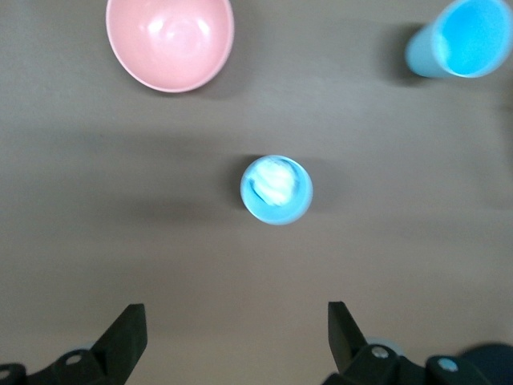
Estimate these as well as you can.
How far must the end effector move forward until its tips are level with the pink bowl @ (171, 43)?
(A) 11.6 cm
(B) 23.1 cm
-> (B)
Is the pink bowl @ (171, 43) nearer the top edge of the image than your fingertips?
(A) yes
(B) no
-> (A)
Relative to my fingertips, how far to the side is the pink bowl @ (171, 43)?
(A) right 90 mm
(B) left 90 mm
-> (B)
